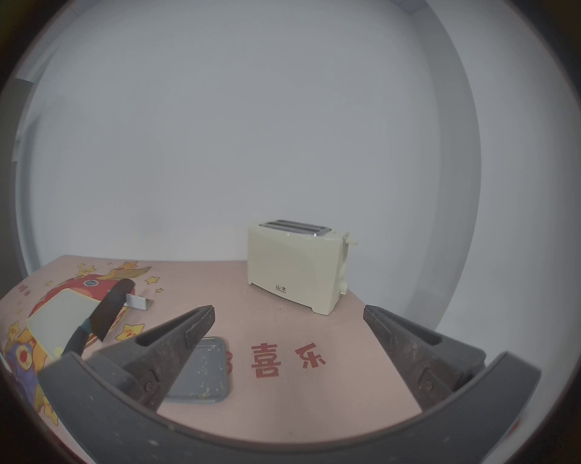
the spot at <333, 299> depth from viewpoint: 297 mm
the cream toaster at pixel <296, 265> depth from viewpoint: 308 mm
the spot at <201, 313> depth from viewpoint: 78 mm
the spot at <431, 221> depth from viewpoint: 753 mm
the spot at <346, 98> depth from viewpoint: 471 mm
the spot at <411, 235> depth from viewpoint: 726 mm
